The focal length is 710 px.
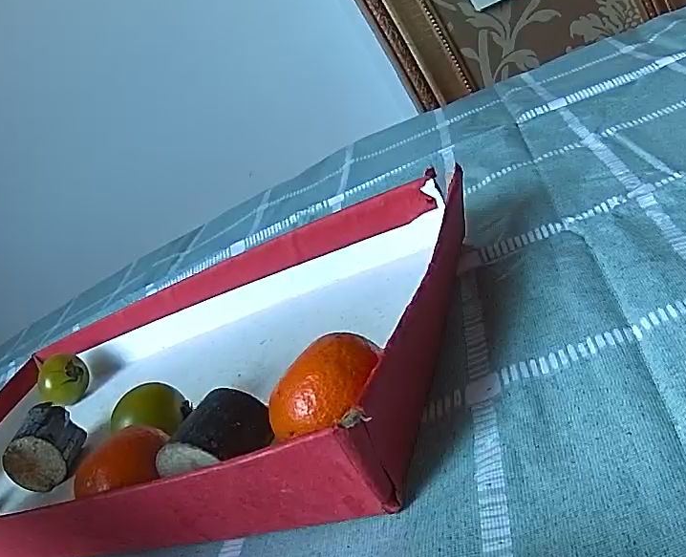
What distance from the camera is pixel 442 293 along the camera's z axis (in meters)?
0.272

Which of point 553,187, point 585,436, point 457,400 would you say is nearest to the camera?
point 585,436

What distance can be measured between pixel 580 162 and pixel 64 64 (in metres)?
0.751

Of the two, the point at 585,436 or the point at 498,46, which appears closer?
the point at 585,436

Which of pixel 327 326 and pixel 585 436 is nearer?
pixel 585 436

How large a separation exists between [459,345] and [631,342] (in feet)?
0.240

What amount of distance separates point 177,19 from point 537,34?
468 mm

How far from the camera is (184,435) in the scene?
236mm

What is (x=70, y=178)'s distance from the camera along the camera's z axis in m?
0.936

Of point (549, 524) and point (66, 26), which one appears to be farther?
point (66, 26)

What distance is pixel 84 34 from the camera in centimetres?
88.4

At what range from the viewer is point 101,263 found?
0.974 m

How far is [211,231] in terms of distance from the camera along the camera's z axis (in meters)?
0.706

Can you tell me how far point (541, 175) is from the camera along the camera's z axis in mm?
392

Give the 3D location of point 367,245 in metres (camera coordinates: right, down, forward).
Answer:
(0.013, -0.018, 0.373)

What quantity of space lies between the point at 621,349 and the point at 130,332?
32.2 centimetres

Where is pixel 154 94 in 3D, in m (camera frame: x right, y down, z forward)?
(-0.245, -0.254, 0.917)

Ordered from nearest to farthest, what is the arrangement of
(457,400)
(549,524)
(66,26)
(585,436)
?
(549,524), (585,436), (457,400), (66,26)

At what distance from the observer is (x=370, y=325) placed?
0.320m

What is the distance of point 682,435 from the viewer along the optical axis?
0.171m

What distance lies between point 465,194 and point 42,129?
705 mm

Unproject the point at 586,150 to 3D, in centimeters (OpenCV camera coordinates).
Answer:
(13.8, -7.7, 39.0)

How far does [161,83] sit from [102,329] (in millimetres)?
554
